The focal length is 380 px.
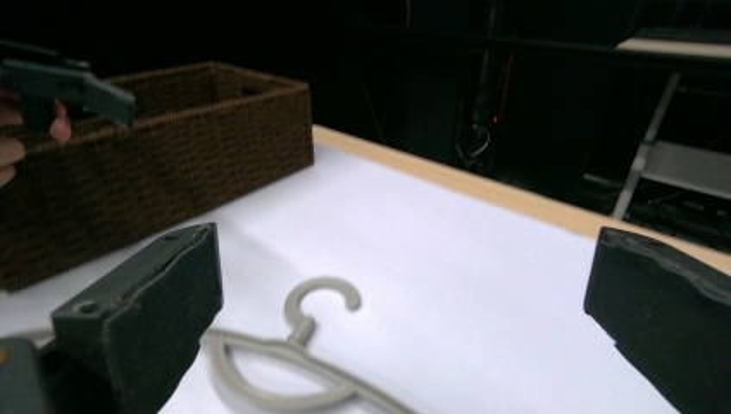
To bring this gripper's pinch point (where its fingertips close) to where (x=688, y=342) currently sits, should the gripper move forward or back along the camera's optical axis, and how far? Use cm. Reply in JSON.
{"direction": "back", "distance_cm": 4.6}

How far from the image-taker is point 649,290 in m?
0.073

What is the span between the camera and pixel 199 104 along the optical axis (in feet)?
2.214

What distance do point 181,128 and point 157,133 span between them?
25 mm

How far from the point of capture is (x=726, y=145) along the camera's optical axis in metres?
1.598

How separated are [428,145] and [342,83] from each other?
1.479ft

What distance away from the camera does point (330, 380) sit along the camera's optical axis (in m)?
0.268

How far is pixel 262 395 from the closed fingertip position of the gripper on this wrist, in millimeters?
208

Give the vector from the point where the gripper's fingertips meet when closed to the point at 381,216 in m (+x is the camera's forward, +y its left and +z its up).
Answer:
(0.344, -0.012, -0.005)

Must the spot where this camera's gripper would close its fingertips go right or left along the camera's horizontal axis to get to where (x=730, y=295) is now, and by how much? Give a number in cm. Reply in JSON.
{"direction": "right", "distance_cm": 5.2}

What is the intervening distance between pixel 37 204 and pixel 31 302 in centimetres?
9.1

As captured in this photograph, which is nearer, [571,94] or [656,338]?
[656,338]

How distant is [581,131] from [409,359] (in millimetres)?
1468

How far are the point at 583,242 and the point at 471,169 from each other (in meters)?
1.466

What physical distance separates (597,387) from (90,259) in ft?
1.544

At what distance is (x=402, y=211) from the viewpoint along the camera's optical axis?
466 millimetres

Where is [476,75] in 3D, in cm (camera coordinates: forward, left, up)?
(179.1, -53.6, 63.1)

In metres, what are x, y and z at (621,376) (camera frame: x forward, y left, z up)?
(0.270, -0.186, -0.124)

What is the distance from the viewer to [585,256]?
1.266 ft

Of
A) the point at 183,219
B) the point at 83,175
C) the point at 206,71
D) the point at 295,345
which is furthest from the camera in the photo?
the point at 206,71

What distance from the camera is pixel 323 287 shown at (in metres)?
0.352

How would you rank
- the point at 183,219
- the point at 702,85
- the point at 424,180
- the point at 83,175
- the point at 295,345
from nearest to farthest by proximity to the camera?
the point at 295,345 < the point at 83,175 < the point at 183,219 < the point at 424,180 < the point at 702,85

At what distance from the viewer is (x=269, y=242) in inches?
16.32

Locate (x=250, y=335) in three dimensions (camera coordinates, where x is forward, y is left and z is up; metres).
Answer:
(0.303, 0.092, -0.104)

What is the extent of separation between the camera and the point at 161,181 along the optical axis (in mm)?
410

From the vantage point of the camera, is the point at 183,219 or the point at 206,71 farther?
the point at 206,71
